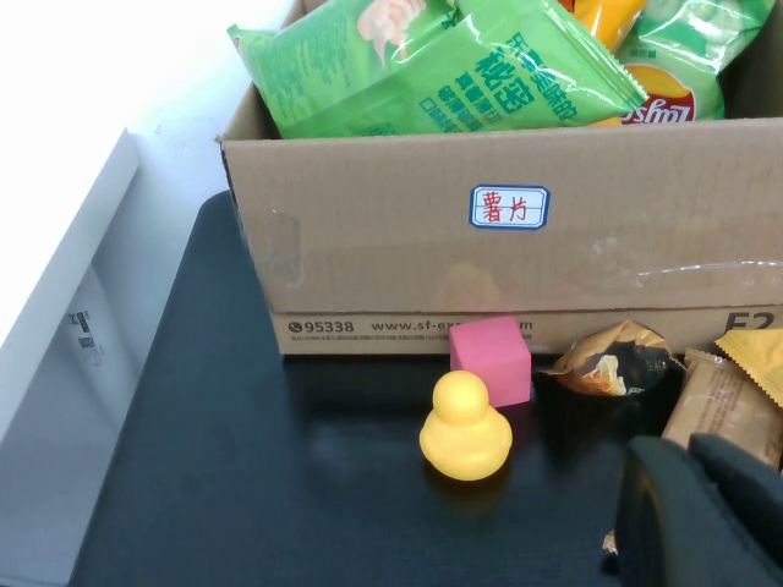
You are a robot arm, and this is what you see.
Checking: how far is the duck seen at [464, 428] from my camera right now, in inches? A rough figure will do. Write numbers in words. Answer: Fourteen inches.
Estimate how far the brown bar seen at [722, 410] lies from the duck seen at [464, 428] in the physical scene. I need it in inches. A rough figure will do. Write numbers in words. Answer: Five inches.
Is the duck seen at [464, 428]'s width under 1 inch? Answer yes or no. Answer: No.
